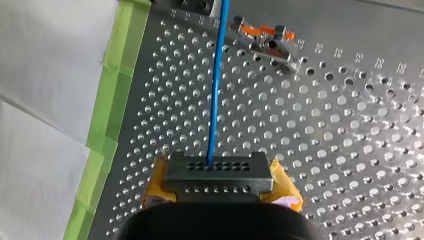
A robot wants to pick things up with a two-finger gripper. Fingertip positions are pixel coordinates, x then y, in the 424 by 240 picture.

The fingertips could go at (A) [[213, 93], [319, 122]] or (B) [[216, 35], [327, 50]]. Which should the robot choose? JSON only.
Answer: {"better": "B", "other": "misses"}

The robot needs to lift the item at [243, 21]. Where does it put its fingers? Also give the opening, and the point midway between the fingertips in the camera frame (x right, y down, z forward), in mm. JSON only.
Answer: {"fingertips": [[261, 62], [276, 17]], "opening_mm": 30, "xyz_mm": [37, -60, 203]}

